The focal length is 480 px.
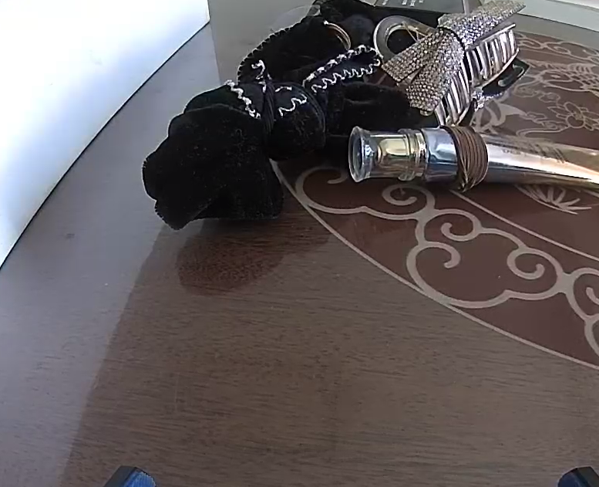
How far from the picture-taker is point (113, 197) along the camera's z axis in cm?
20.9

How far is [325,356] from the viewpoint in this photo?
13.7cm

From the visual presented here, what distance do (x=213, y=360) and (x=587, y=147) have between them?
0.210m

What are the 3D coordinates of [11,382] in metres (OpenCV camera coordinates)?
(-0.103, 0.043, 0.141)

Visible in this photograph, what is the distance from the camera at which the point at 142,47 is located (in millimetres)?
295

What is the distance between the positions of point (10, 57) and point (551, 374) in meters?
0.246

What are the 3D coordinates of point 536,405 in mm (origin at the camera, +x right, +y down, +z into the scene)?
(67, 44, 117)

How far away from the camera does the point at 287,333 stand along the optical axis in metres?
0.144

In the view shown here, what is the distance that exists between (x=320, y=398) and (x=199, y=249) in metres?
0.077

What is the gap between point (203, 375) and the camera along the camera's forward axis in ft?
0.446

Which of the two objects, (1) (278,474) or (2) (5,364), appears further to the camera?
(2) (5,364)

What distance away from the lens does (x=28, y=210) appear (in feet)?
0.667

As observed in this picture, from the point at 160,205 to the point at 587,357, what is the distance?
0.497 ft

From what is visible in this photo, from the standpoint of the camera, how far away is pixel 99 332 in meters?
0.153

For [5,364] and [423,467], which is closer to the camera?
[423,467]

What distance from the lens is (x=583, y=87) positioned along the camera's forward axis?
0.270m

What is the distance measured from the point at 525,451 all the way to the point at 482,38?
18.0 cm

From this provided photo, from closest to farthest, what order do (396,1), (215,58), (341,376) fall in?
(341,376)
(396,1)
(215,58)

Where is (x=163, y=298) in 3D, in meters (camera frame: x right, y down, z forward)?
(-0.047, 0.018, 0.160)

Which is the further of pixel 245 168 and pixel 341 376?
pixel 245 168

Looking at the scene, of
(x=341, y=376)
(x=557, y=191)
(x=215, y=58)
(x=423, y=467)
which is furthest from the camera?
(x=215, y=58)

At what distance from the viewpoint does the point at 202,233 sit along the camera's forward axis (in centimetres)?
18.2

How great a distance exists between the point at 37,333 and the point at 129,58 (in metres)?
0.199
